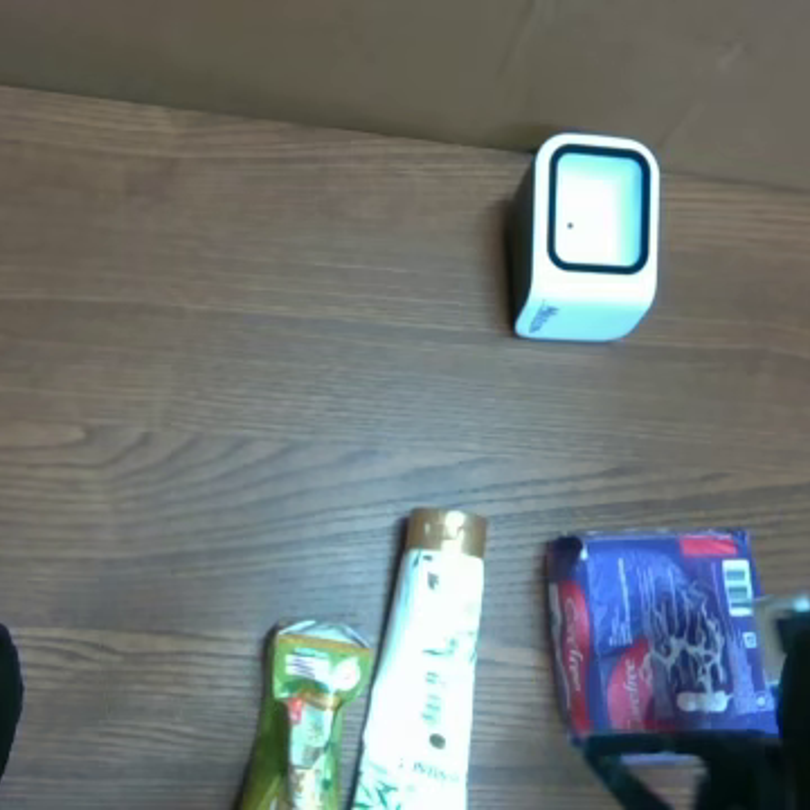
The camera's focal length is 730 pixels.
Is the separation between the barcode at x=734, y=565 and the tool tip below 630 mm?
Yes.
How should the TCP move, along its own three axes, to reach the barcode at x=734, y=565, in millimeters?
Using the gripper's own axes, the move from the fingertips to the barcode at x=734, y=565 is 205 mm to the right, 206 mm down and 281 mm forward.
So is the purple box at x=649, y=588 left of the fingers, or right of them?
Right, judging by the image.
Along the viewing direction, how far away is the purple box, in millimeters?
I'd say 430 mm.
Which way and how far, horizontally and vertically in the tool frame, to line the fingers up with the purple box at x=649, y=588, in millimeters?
Move the gripper 151 mm to the right and 213 mm down.
